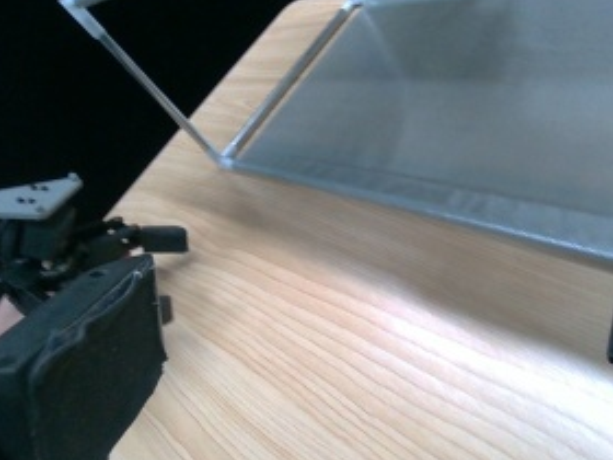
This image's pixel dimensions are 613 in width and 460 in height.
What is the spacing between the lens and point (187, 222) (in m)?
0.49

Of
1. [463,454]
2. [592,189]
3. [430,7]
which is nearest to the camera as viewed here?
[463,454]

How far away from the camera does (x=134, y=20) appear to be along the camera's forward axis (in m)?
0.89

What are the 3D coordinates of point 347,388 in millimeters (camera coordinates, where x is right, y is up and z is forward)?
(24, -93, 277)

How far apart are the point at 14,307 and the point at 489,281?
32.1cm

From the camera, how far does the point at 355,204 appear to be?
36.4 centimetres

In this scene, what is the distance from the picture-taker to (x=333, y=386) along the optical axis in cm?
28.3

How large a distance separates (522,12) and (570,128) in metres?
0.15

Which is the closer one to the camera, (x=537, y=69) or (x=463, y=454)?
(x=463, y=454)

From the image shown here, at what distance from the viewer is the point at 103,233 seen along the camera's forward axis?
0.41m

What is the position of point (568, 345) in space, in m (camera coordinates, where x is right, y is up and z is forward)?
(0.126, -0.055, 0.219)

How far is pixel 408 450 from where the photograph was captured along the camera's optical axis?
0.23 m

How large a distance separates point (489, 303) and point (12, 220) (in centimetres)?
32.1

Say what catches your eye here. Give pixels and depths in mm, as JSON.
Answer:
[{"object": "tabletop", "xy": [384, 384], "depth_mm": 264}]

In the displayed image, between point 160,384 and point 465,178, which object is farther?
point 160,384

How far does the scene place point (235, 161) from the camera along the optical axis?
0.50 m

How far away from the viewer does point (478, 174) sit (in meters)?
0.31

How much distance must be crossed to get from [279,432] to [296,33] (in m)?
0.49
